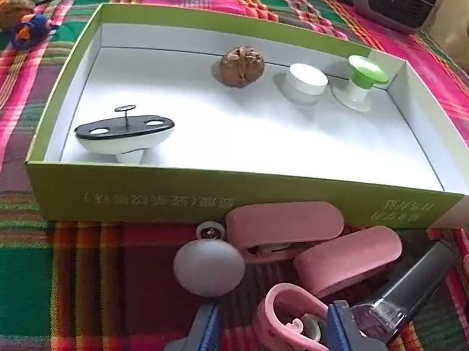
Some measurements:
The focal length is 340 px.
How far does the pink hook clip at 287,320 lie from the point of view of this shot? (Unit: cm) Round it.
13 cm
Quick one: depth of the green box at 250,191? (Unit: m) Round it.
0.13 m
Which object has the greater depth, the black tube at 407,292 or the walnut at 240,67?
The walnut
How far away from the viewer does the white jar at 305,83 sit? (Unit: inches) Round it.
8 in
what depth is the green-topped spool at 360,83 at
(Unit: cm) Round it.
23 cm
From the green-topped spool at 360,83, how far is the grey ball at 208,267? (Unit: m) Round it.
0.18 m
